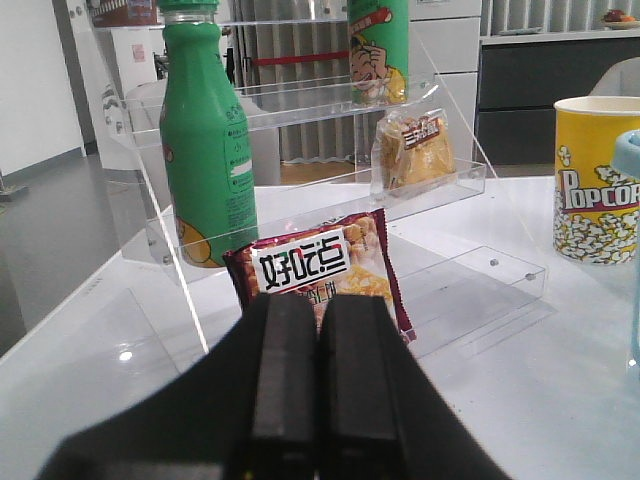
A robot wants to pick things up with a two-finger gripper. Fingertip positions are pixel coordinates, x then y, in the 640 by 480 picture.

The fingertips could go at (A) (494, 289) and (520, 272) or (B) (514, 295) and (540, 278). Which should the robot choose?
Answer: B

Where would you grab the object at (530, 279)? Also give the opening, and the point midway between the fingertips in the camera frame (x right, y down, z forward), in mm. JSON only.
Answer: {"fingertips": [[515, 294], [557, 286]], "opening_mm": 49, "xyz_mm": [224, 75, 511]}

